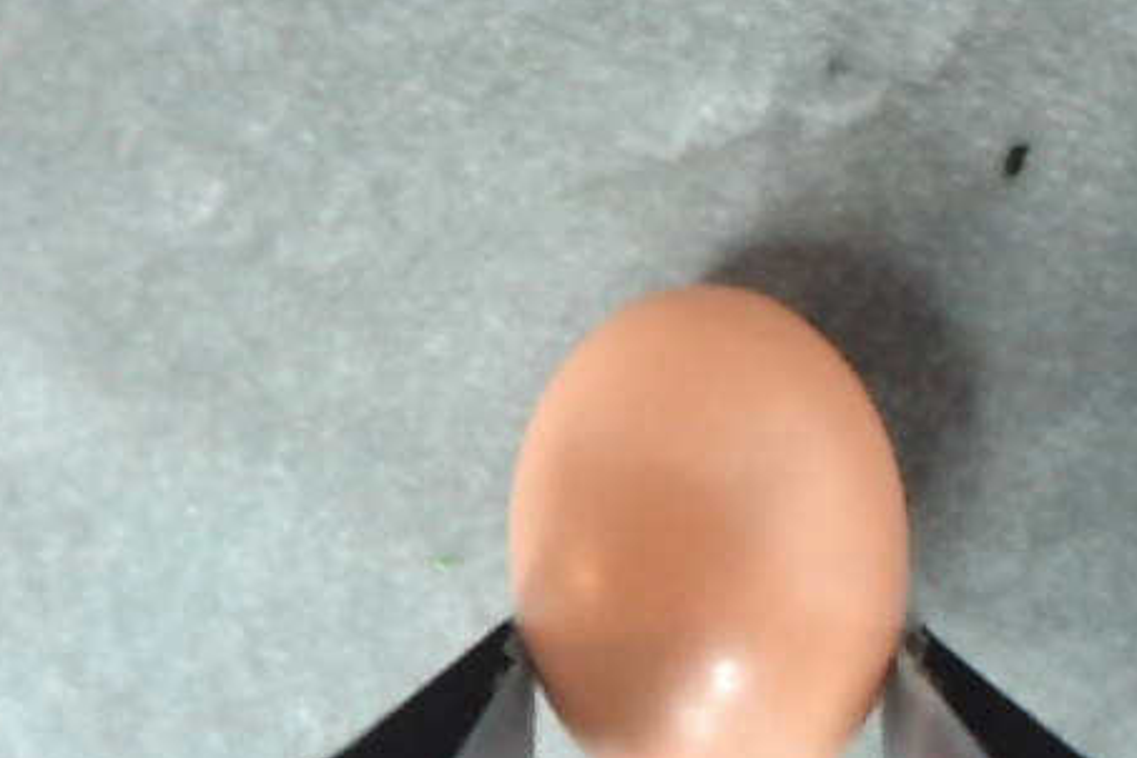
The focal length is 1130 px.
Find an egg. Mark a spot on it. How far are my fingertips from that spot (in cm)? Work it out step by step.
Where the fingertips would meet: at (724, 646), depth ~ 13.4 cm
Egg: at (709, 500), depth ~ 10.8 cm
Ahead = object depth - fingertip depth = 10.8 - 13.4 = -2.6 cm
Right of the fingertips ~ -0.1 cm
Down from the fingertips ~ -1.9 cm
Total distance = sqrt(ahead**2 + right**2 + down**2) = sqrt((-2.6)**2 + (-0.1)**2 + (-1.9)**2) = 3.2 cm
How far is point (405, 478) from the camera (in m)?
0.150
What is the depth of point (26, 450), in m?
0.157
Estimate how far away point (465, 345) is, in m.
0.146
